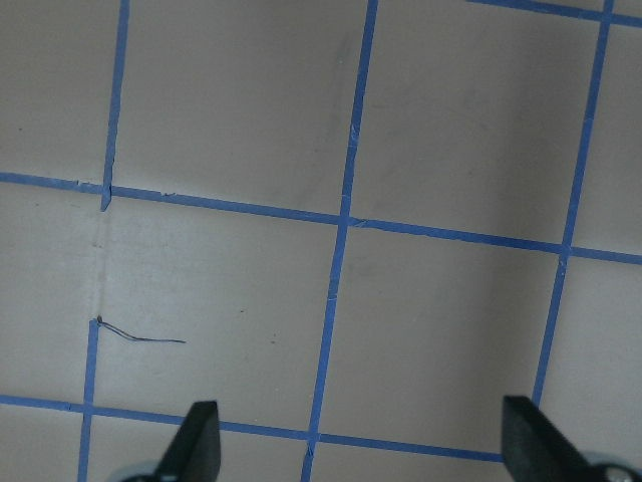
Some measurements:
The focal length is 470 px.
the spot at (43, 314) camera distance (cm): 49.7
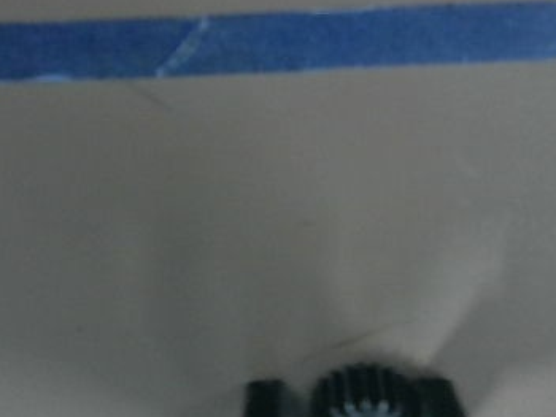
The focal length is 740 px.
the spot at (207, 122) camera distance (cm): 12.4
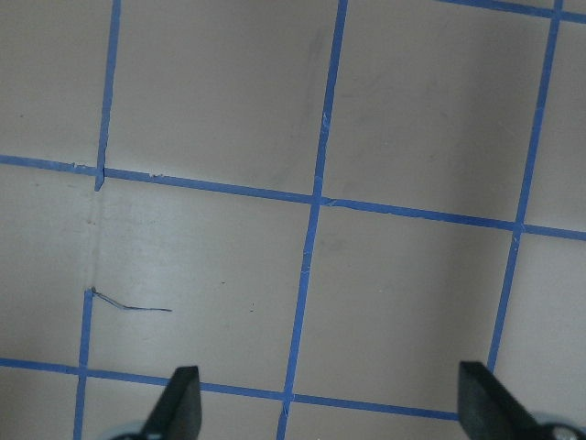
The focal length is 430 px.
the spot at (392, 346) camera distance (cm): 51.2
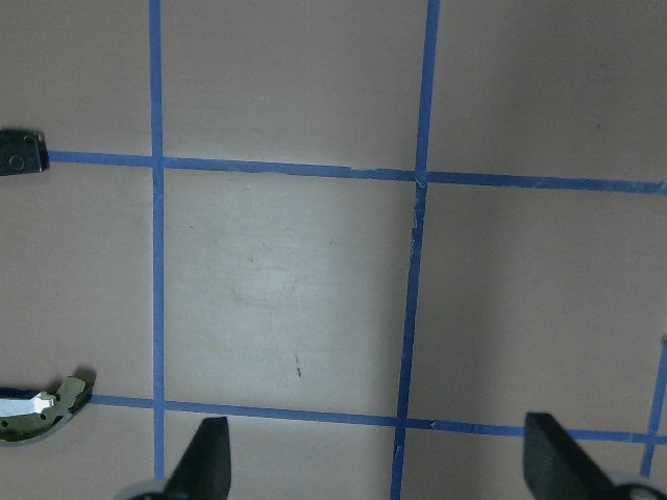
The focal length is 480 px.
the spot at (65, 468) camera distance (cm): 50.3
